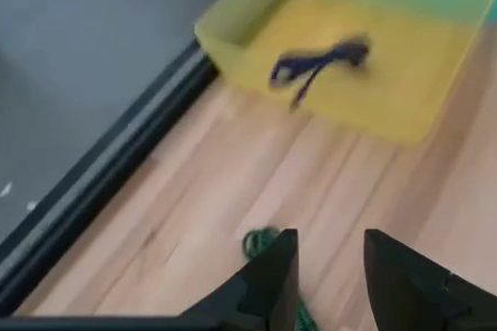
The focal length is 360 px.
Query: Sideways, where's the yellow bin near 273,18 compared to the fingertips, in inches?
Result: Left: 1.8 inches.
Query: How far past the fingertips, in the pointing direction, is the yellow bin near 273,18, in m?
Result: ~0.395 metres.
